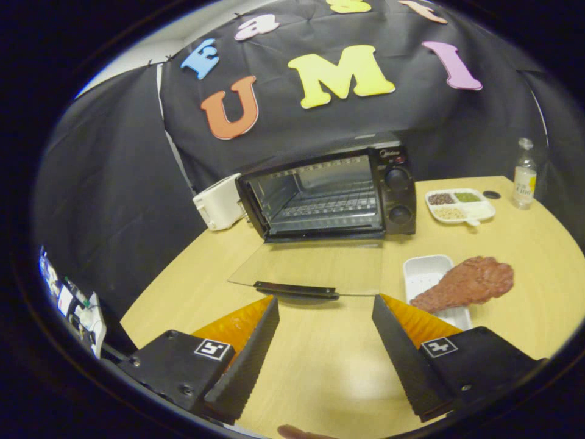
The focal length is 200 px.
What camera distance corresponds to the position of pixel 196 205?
646 millimetres

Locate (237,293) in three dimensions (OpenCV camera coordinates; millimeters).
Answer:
(-113, 165, 353)

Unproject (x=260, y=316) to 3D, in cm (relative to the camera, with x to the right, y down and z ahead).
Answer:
(-2.3, 7.1, 11.1)

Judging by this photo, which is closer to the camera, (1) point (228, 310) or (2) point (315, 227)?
(1) point (228, 310)

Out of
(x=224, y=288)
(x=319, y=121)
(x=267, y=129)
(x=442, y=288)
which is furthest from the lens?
(x=267, y=129)

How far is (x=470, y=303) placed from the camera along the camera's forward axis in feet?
0.381

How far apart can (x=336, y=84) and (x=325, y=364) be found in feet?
2.737

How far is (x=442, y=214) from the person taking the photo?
0.322 metres

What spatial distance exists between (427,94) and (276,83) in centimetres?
55.5

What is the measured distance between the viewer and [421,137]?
1.622ft

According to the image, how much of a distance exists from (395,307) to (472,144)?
0.732 meters

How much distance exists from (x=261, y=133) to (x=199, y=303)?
0.699 metres

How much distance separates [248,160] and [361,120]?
0.490 m

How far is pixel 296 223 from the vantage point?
433mm

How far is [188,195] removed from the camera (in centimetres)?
95.3

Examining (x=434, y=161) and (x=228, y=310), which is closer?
(x=228, y=310)

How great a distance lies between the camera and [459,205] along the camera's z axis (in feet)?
1.028

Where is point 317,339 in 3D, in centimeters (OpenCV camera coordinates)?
(2.5, 18.2, 21.2)

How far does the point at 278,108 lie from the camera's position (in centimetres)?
63.9

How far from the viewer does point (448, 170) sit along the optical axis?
50.7cm

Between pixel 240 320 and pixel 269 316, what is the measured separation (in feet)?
0.069

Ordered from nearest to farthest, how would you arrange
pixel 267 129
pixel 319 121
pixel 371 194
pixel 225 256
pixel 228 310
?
pixel 228 310 → pixel 371 194 → pixel 225 256 → pixel 319 121 → pixel 267 129

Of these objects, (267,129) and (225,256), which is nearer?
(225,256)
